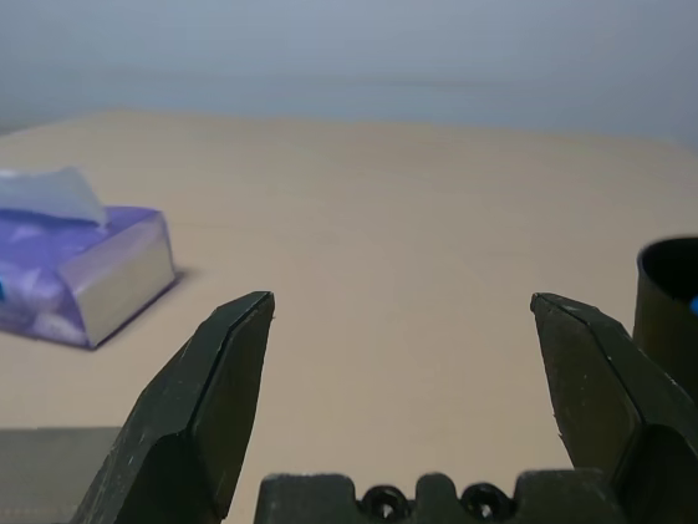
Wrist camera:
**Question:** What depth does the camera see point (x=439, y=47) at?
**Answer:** 124 centimeters

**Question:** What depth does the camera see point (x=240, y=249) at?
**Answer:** 44 centimeters

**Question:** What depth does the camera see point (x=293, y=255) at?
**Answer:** 43 centimeters

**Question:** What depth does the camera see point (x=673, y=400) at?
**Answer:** 8 centimeters

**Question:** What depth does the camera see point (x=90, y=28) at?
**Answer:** 141 centimeters

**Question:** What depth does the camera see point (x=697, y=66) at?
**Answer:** 116 centimeters

